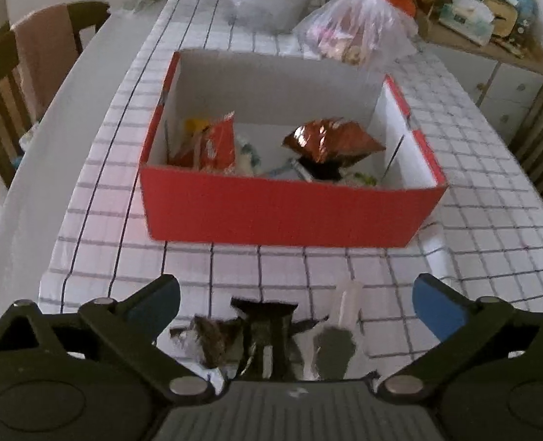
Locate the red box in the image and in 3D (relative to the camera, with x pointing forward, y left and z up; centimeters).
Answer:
(291, 206), at (31.4, -1.7, 1.2)

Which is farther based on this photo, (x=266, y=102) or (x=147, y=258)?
(x=266, y=102)

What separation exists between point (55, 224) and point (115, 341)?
335 millimetres

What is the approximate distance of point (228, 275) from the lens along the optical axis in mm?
347

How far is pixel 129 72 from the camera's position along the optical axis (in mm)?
537

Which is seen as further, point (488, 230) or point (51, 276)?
point (488, 230)

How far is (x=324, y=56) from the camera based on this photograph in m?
0.653

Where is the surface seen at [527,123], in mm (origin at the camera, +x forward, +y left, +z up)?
(1030, -901, 329)

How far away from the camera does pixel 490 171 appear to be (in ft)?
1.692

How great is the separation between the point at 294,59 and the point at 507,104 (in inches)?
38.15

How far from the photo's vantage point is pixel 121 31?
2.083 ft

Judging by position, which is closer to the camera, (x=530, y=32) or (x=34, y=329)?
(x=34, y=329)

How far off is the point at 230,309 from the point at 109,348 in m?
0.255

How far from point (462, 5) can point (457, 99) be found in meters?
0.460

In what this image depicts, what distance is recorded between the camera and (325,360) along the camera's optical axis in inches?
11.08

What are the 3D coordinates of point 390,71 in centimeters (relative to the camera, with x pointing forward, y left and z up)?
(67.0, -24.0, 29.9)

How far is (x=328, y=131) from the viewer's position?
39.4 centimetres

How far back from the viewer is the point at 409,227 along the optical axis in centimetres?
36.0
